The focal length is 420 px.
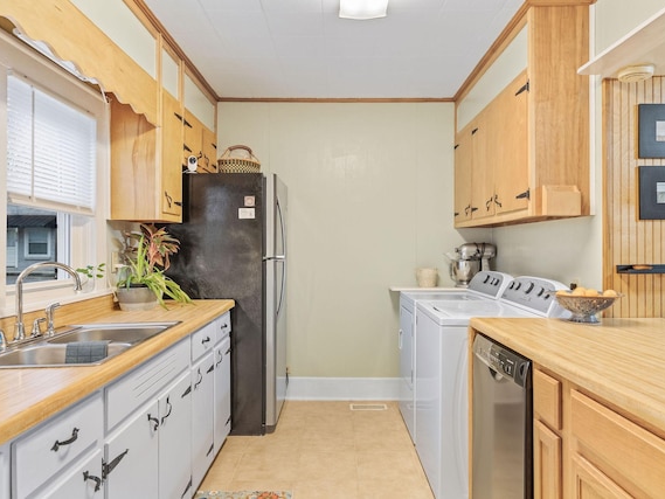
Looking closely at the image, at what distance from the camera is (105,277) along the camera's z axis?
96.8 inches

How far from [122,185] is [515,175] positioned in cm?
225

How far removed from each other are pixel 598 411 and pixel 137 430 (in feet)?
4.84

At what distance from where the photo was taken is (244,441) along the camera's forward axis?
9.28 feet

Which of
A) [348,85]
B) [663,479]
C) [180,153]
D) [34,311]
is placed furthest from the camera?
[348,85]

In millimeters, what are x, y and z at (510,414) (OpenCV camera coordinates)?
(671, 622, 1588)

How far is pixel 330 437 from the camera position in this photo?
9.46 ft

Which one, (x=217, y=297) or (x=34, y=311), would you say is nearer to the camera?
(x=34, y=311)

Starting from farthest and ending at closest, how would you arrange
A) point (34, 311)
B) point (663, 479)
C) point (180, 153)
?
point (180, 153)
point (34, 311)
point (663, 479)

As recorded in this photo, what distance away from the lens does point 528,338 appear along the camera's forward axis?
155 centimetres

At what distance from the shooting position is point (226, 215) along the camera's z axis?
2876 mm

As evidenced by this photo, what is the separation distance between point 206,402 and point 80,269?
3.19 ft

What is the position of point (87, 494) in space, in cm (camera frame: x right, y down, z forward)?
(-70, 70, 121)

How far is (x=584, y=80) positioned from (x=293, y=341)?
9.07 ft

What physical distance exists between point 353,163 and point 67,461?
9.79 feet

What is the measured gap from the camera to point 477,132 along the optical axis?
2987 millimetres

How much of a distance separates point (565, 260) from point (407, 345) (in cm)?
120

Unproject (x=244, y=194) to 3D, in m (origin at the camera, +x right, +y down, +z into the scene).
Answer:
(-0.60, -0.37, 2.87)

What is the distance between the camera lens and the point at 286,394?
3.62 meters

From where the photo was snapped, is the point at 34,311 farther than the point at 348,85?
No

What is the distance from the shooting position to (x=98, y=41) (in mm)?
1855

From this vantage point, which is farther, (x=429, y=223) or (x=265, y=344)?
(x=429, y=223)

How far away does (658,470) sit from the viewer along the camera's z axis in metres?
0.88
